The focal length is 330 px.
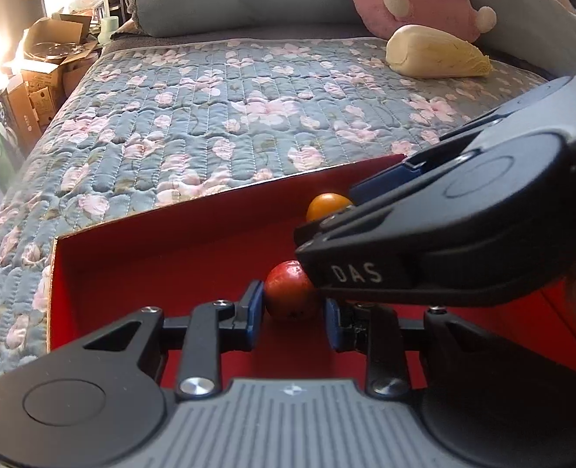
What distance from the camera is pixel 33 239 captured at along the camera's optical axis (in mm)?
190

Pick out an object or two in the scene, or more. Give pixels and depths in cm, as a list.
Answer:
- shallow red box (163, 254): 18.6 cm
- small round red fruit (292, 291): 13.2 cm

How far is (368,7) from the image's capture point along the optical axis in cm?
48.8

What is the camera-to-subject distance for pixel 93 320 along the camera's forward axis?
0.499 ft

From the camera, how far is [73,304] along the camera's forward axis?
151mm

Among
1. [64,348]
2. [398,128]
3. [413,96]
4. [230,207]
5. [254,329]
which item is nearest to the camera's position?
[64,348]

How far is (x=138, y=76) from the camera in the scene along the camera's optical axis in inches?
15.04

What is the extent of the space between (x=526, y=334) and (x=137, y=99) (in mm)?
428

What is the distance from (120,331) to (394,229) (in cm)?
7.8

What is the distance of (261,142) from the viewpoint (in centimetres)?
27.7

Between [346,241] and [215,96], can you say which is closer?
[346,241]

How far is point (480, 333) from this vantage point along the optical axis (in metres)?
0.078

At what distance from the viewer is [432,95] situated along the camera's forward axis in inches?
14.67

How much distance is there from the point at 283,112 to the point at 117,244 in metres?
0.217

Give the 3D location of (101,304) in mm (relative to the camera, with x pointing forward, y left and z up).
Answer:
(159, 105, -41)

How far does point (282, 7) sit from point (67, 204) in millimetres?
559

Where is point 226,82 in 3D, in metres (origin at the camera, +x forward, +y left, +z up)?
(0.368, 0.077, 0.186)

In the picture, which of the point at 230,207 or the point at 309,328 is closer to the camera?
the point at 309,328
